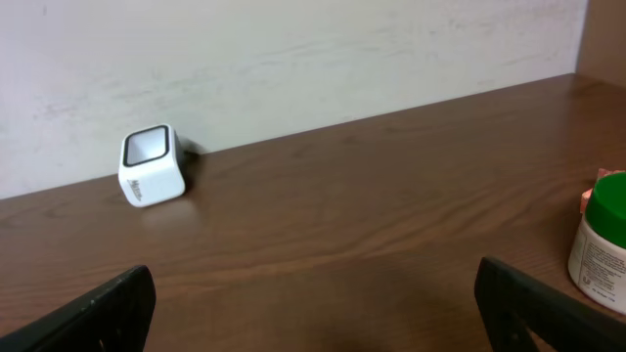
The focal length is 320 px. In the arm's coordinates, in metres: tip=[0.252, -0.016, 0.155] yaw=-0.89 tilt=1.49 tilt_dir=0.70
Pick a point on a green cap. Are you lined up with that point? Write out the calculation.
Green cap: at (610, 208)
Spot straight below the gripper: below the picture
Gap right in the picture ≈ 0.187 m
Gap up in the picture ≈ 0.110 m
Picture right, in the arm's axes = (cos(yaw), sin(yaw)) = (cos(-0.89), sin(-0.89)) = (0.629, -0.777)
Picture up, in the arm's axes = (-sin(yaw), cos(yaw)) = (0.777, 0.629)
Move = gap right · picture right + gap up · picture up = 0.187 · (0.629, -0.777) + 0.110 · (0.777, 0.629) = (0.203, -0.076) m
New position = tip + move = (0.252, -0.016) + (0.203, -0.076) = (0.455, -0.092) m
Length of the move = √(0.203² + (-0.076)²) = 0.217 m
Lined up (within 0.02 m)? 0.217 ≥ 0.02, so no
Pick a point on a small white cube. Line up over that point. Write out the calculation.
Small white cube: at (152, 166)
Spot straight below the gripper: below the picture
Gap right in the picture ≈ -0.264 m
Gap up in the picture ≈ 0.348 m
Picture right, in the arm's axes = (cos(yaw), sin(yaw)) = (cos(-0.89), sin(-0.89)) = (0.629, -0.777)
Picture up, in the arm's axes = (-sin(yaw), cos(yaw)) = (0.777, 0.629)
Move = gap right · picture right + gap up · picture up = -0.264 · (0.629, -0.777) + 0.348 · (0.777, 0.629) = (0.104, 0.424) m
New position = tip + move = (0.252, -0.016) + (0.104, 0.424) = (0.356, 0.408) m
Length of the move = √(0.104² + 0.424²) = 0.437 m
Lined up before moving (within 0.02 m)? 0.437 ≥ 0.02, so no
